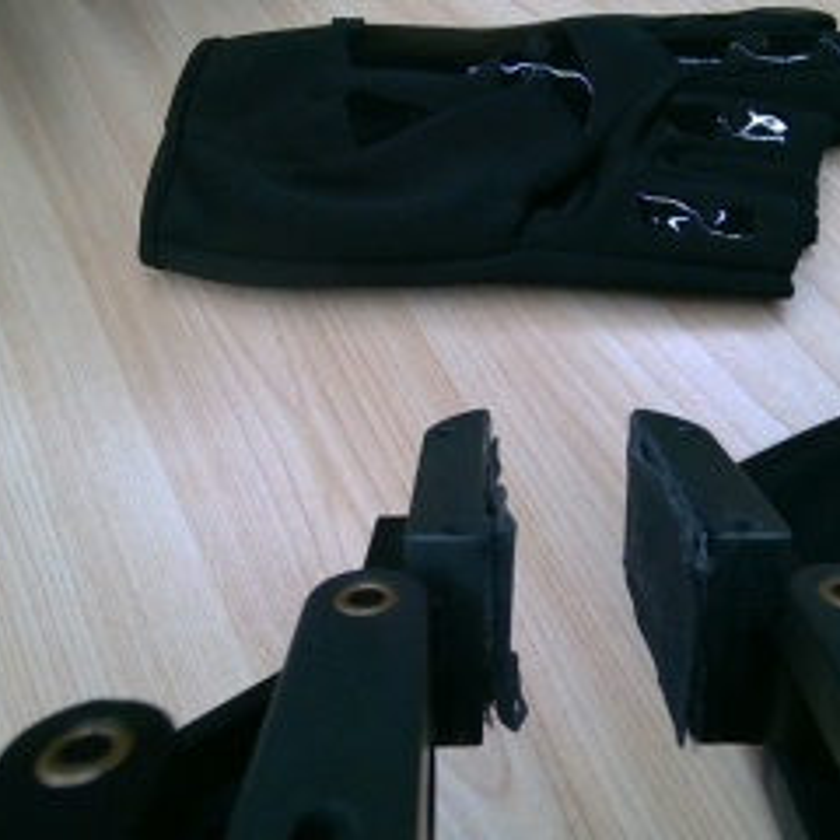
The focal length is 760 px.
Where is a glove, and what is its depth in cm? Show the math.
Location: (586, 148)
Edge pixels: (161, 140), (822, 154)
Apparent size = √((822 - 161)² + (154 - 140)²) = 661 px
Physical size ≈ 18.5 cm
Depth = focal length × physical size / apparent size = 760 × 18.5 / 661 = 21.3 cm
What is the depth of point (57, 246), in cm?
23.3
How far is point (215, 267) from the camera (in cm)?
20.8
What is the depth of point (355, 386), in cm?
20.0
